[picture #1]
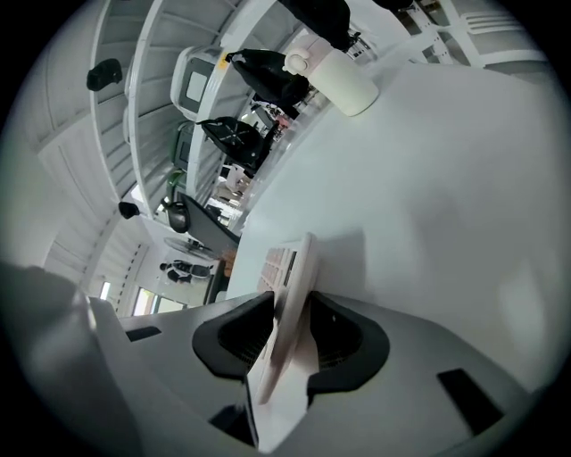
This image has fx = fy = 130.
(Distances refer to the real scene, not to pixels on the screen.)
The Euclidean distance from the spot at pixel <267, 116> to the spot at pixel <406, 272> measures 209.6 cm.
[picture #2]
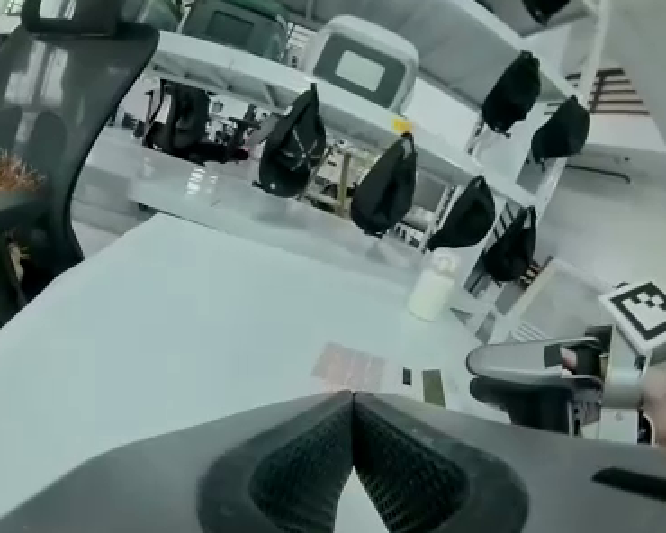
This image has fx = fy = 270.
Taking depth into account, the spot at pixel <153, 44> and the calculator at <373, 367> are 70.8 cm apart.
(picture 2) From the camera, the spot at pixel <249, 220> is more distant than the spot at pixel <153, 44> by 30.9 cm.
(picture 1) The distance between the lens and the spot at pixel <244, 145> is 44.9 cm.
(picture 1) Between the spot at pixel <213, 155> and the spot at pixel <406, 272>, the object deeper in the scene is the spot at pixel <213, 155>.
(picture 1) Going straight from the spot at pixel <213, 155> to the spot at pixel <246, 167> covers 65.1 cm.
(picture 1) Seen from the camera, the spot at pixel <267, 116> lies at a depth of 147.4 cm.
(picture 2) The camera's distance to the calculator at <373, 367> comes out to 31.2 cm.
